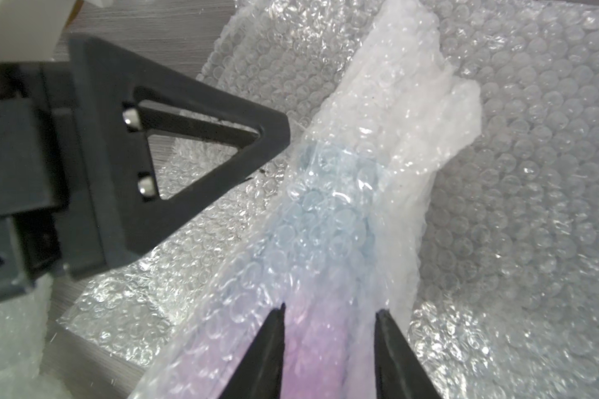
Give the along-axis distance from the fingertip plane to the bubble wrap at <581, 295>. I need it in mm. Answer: Roughly 31 mm
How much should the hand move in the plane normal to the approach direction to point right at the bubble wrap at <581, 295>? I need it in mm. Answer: Right by 117 mm, then down by 24 mm
